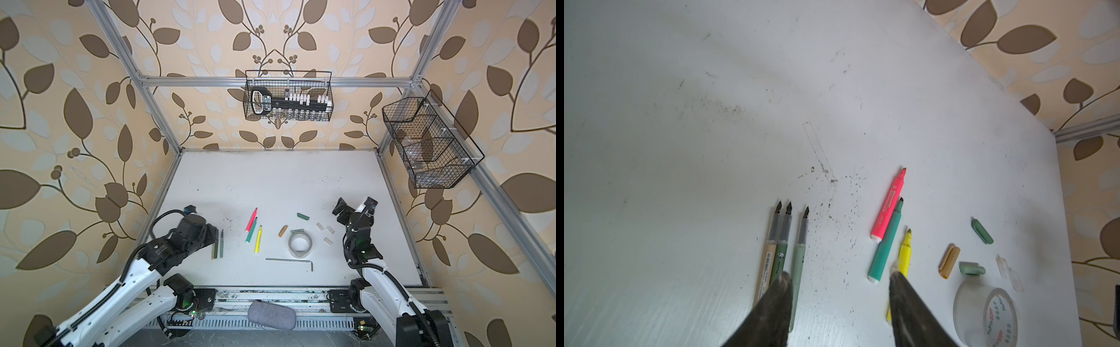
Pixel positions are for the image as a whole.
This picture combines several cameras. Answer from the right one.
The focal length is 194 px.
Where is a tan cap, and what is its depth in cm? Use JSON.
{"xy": [949, 261], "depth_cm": 32.1}
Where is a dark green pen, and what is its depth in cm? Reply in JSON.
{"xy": [782, 255], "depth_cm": 20.8}
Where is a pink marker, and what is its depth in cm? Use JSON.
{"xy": [888, 204], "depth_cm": 28.2}
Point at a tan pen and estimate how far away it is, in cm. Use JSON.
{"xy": [766, 264], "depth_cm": 20.0}
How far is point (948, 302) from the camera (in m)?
0.314
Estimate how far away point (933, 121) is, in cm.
38.6
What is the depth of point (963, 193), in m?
0.385
